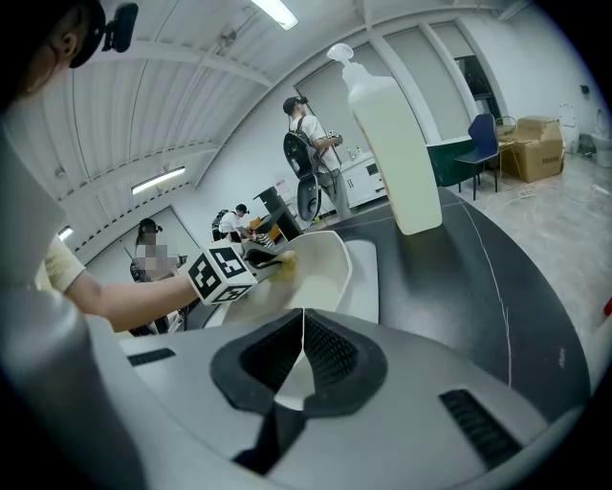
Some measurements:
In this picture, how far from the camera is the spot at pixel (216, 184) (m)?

3.829

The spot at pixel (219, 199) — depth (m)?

4.106

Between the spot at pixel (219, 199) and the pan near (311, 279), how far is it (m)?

4.854

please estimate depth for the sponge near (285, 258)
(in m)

0.342

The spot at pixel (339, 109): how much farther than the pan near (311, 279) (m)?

1.703

